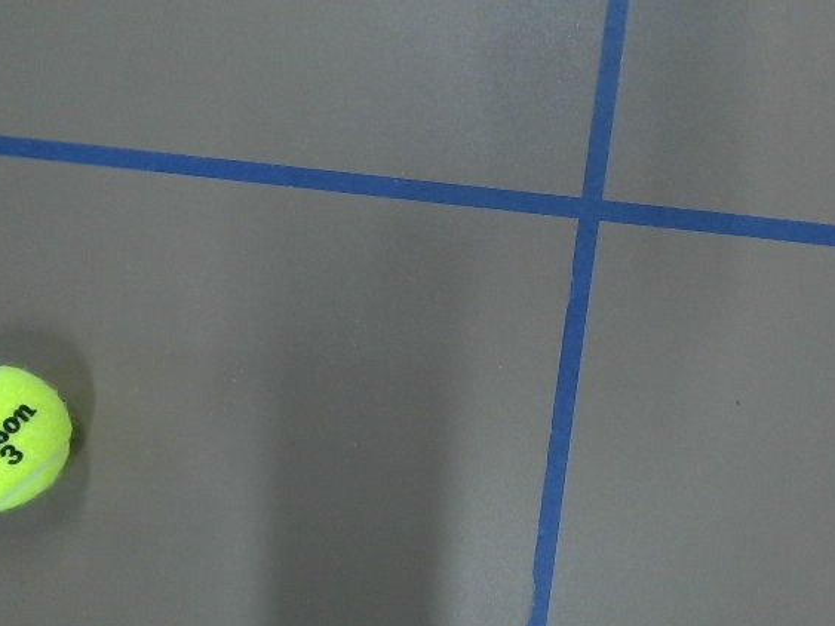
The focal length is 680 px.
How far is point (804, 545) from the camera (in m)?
0.329
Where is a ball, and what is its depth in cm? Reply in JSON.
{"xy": [27, 416], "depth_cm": 30.7}
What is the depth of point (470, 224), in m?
0.337
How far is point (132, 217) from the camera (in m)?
0.349
